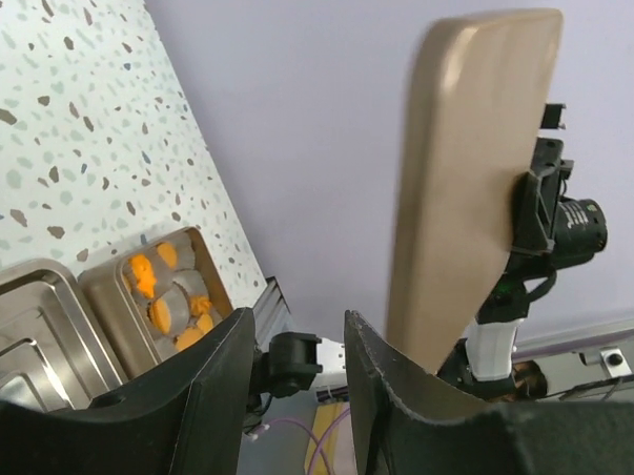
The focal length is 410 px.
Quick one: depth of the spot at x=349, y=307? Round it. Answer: 0.93 meters.
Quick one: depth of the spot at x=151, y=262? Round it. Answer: 0.54 meters.
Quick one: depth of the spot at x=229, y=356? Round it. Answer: 0.10 meters.
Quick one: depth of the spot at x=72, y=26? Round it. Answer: 0.56 meters.
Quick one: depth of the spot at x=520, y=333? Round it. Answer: 0.84 meters.
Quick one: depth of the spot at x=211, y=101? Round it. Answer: 0.82 meters.
